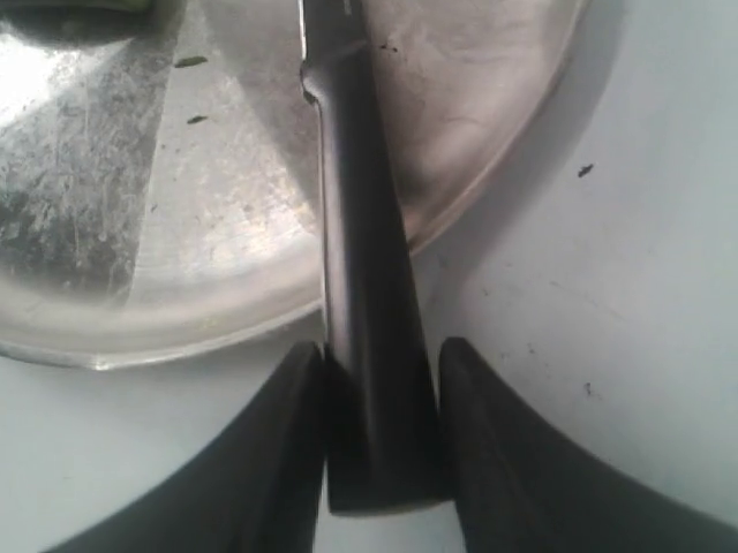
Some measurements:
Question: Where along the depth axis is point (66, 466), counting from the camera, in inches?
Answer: around 5.9 inches

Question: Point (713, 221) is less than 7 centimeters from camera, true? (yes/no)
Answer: no

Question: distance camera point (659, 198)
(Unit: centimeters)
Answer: around 14.6 centimeters

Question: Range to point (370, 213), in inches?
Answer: around 4.7 inches

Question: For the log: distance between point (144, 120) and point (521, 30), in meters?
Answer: around 0.112 meters

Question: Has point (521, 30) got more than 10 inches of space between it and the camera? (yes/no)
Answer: no

